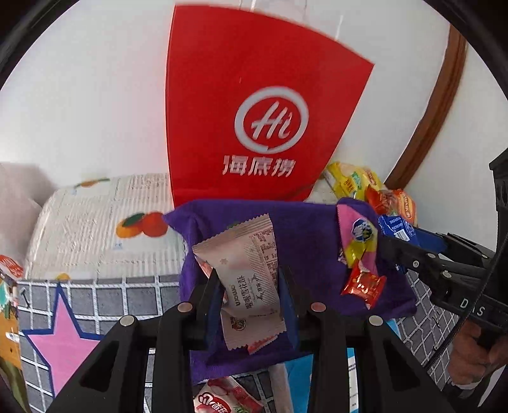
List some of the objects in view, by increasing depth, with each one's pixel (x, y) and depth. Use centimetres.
- red and white packet: [243, 257], 10.9 cm
- blue snack packet: [395, 226], 13.2 cm
- red paper bag: [258, 105], 17.4 cm
- red candy wrapper: [367, 285], 22.9 cm
- purple cloth: [307, 238], 29.4 cm
- orange snack packet: [407, 207], 35.3 cm
- yellow snack bag: [344, 179], 37.6 cm

